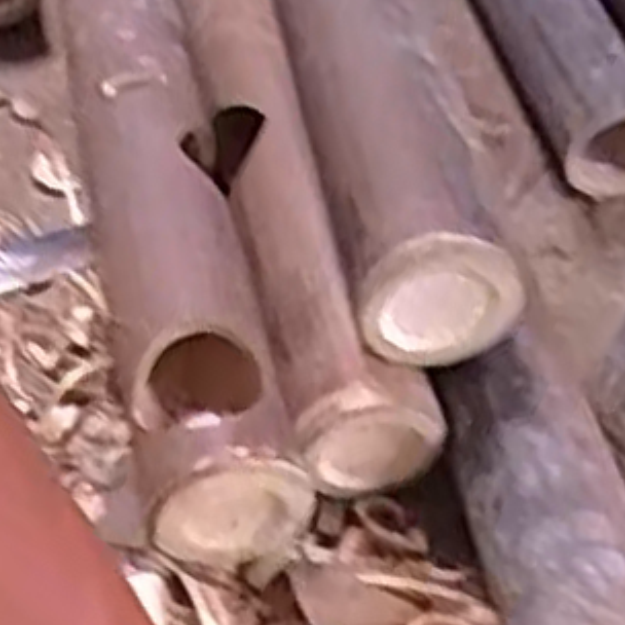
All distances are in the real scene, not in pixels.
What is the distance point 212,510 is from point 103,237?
23.6cm

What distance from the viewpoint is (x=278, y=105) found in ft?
2.81

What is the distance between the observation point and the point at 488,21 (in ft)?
3.59

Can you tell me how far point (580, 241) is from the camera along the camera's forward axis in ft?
3.02

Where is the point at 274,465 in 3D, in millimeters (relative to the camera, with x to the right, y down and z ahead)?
(-18, 70, 656)

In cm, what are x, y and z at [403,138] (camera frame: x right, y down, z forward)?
(5.0, -9.5, 79.8)

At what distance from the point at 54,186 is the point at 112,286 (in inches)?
3.64

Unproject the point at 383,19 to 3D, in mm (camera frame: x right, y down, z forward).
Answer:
(39, -166, 821)

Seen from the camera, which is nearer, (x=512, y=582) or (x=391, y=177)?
(x=512, y=582)

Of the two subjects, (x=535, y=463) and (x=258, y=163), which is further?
(x=258, y=163)

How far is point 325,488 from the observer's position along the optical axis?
72.8 cm

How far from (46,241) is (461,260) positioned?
273 mm

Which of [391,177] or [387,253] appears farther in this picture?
[391,177]

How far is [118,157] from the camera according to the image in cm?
84.0

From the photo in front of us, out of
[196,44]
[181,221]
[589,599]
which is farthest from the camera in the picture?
[196,44]

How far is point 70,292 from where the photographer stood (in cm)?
80.6

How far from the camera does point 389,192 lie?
2.539ft

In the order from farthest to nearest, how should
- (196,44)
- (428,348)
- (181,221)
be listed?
(196,44) → (181,221) → (428,348)

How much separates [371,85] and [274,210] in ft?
0.29

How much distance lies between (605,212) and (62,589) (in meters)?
0.61

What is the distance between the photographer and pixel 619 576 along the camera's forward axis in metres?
0.64

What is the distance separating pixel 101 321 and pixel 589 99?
355 millimetres

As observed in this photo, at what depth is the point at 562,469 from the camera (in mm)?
679
